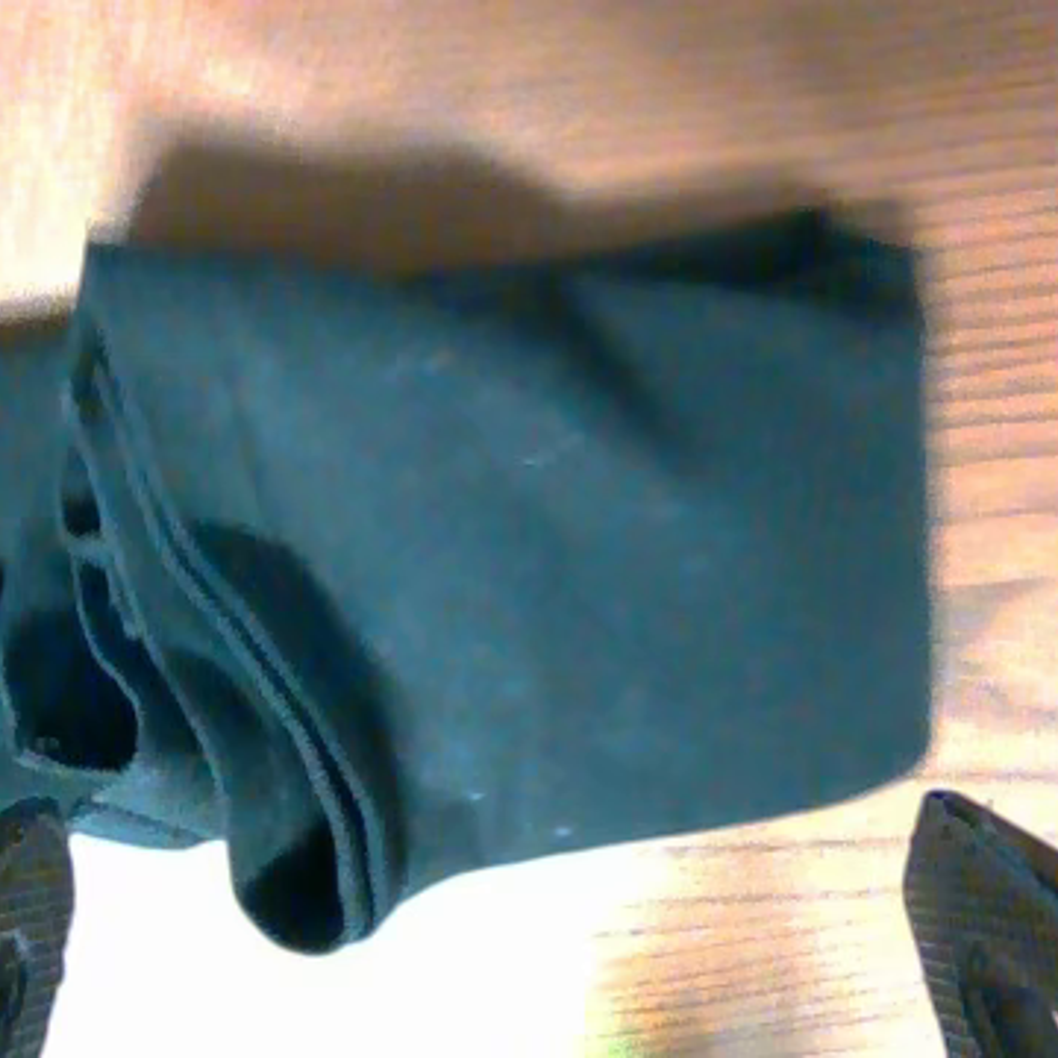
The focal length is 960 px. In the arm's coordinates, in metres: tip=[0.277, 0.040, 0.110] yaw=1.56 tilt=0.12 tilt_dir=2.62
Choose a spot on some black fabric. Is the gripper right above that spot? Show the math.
Black fabric: at (415, 571)
Where the gripper would land: (455, 561)
Error right in the image ≈ -0.008 m
Error up in the image ≈ -0.002 m
Image right, in the arm's axes = (cos(yaw), sin(yaw)) = (cos(1.56), sin(1.56)) = (0.011, 1.000)
Image up, in the arm's axes = (-sin(yaw), cos(yaw)) = (-1.000, 0.011)
Move = error right × image right + error up × image up = -0.008 × (0.011, 1.000) + (-0.002) × (-1.000, 0.011) = (0.002, -0.008) m
Goal = tip + move = (0.277, 0.040) + (0.002, -0.008) = (0.279, 0.032) m
Distance to move = √(0.002² + (-0.008)²) = 0.008 m
Lined up (within 0.02 m)? 0.008 < 0.02, so yes
